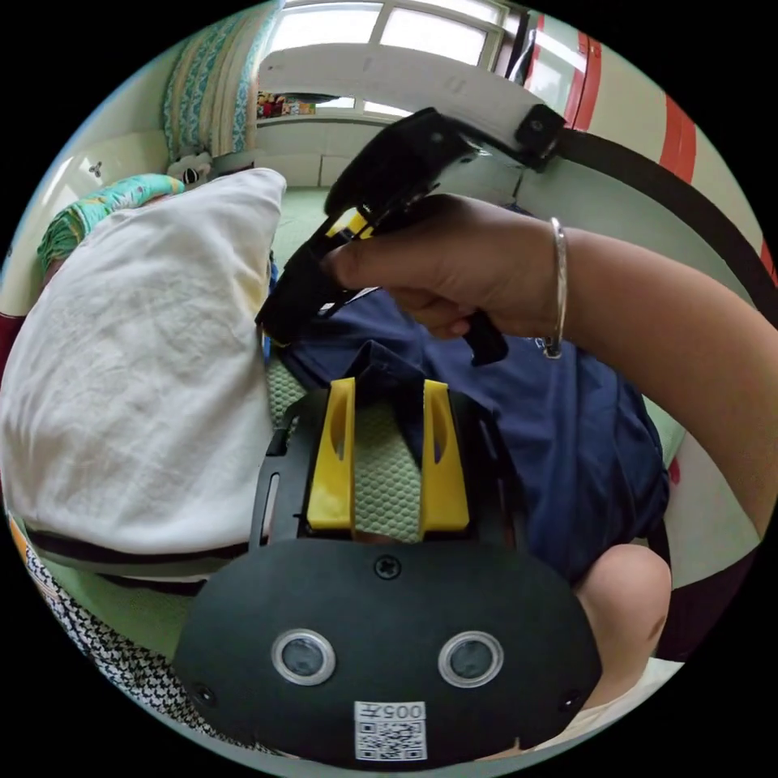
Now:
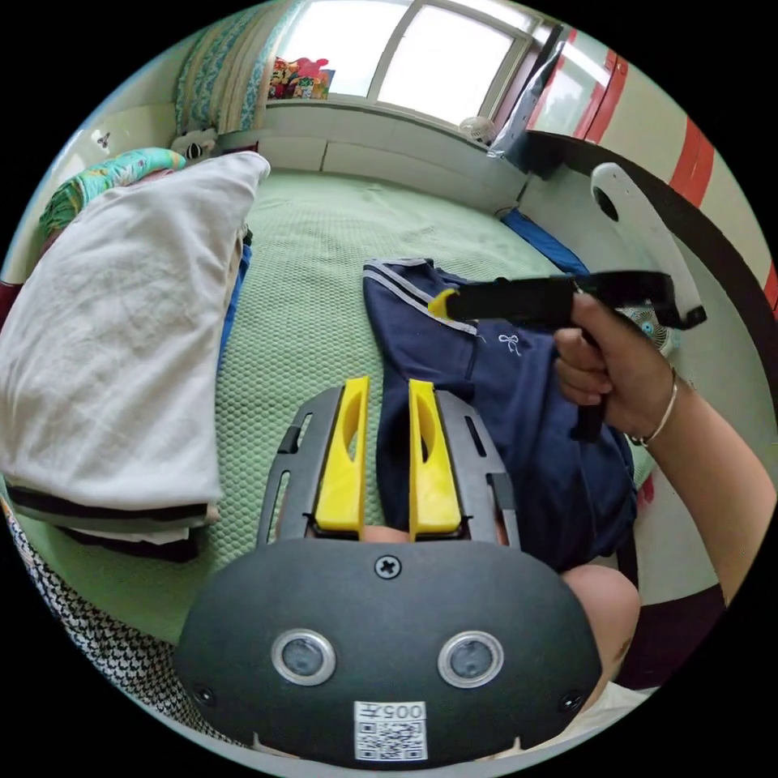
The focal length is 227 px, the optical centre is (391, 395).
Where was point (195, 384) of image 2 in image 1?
[254, 409]
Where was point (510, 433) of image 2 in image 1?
[552, 427]
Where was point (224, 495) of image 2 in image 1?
hidden
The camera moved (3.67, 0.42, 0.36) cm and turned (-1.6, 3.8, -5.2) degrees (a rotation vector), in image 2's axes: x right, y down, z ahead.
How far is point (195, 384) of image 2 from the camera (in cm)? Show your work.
Match in image 1: (254, 409)
Lens distortion: too large to triangulate
Estimated depth ≈ 12.0 cm
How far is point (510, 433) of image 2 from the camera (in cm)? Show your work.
Match in image 1: (552, 427)
Lens distortion: too large to triangulate
Estimated depth ≈ 25.1 cm
